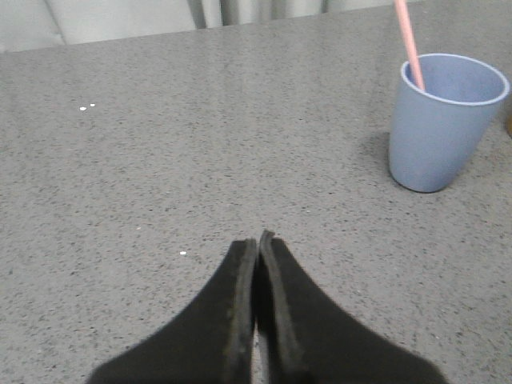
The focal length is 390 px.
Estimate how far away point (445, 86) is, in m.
0.351
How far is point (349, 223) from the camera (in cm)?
33.7
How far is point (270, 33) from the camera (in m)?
0.613
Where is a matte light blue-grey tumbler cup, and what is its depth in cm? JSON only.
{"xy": [440, 123], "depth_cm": 29.6}
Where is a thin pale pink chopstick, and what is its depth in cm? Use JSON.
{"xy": [410, 47], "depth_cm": 31.6}
